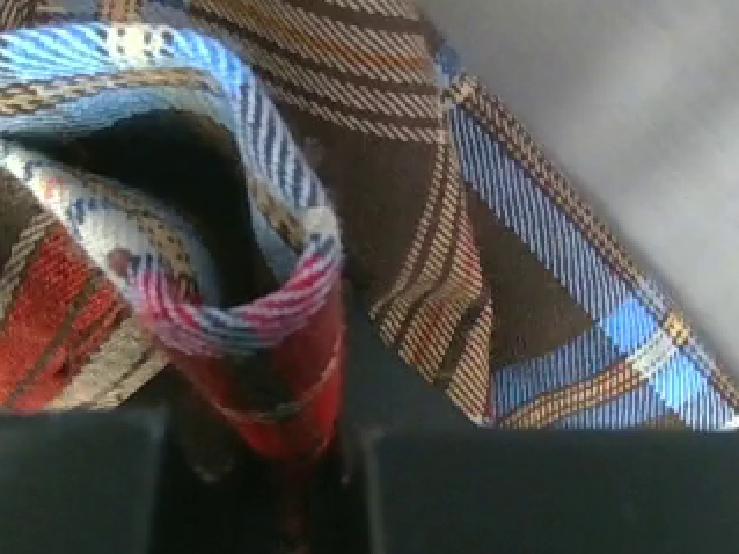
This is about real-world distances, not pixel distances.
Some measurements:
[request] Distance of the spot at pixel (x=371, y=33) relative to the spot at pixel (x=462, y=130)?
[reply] ~2 centimeters.
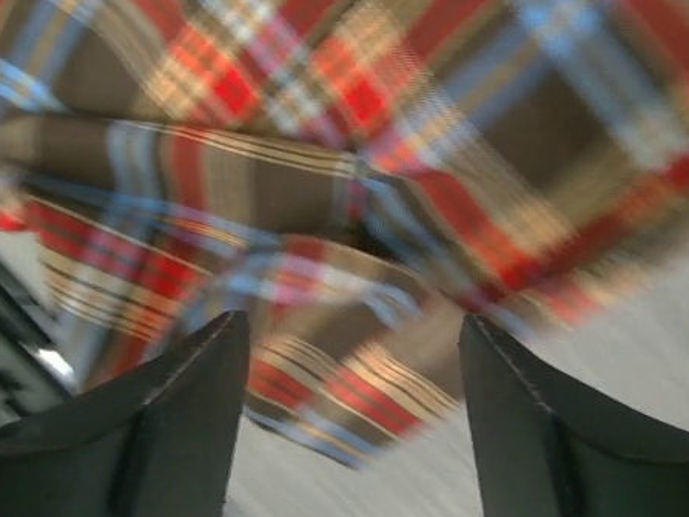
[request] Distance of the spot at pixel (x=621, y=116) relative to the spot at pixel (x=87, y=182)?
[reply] ~25 centimeters.
